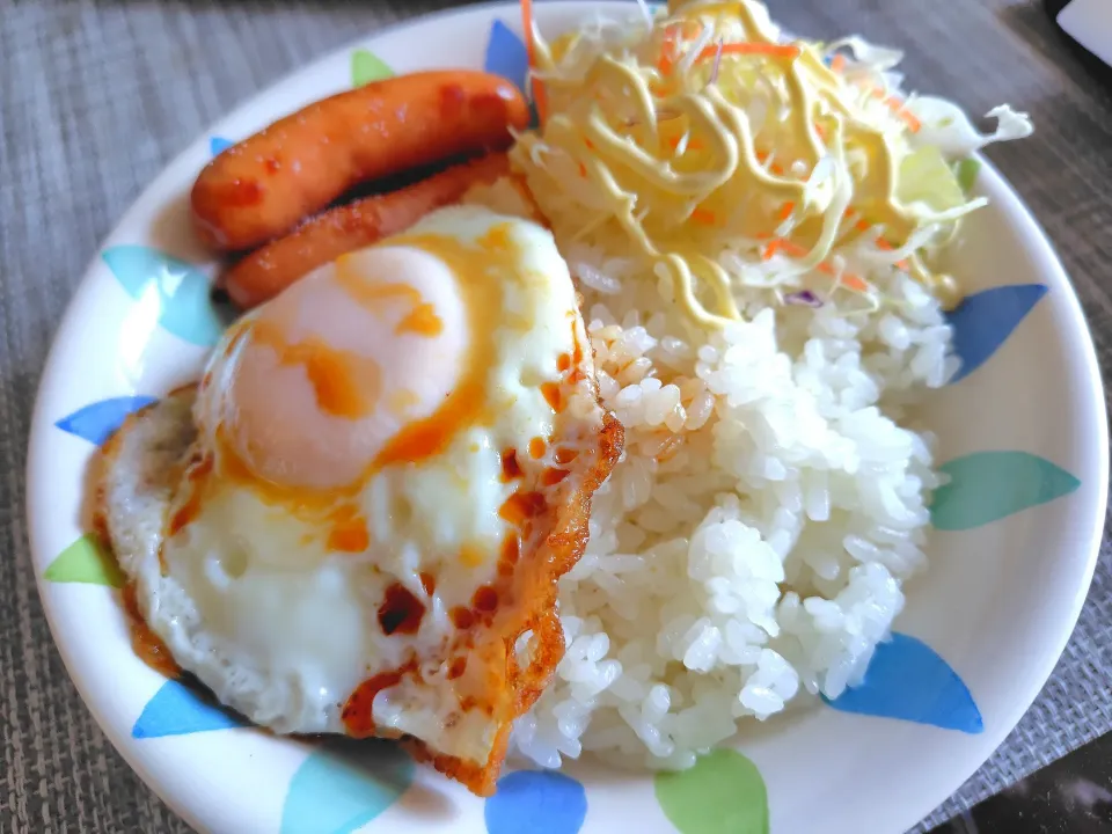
The camera sees point (1033, 634) at a depth of 8 inches.
The egg yolk has a depth from the camera of 8 inches.
The vector from the egg yolk located at (342, 365) to the white steamed rice located at (739, 519) has a length of 3 inches.
The camera sees the egg white at a depth of 8 inches.
The white steamed rice sits 9 inches from the camera.
Looking through the camera, the fried egg is about 8 inches away.
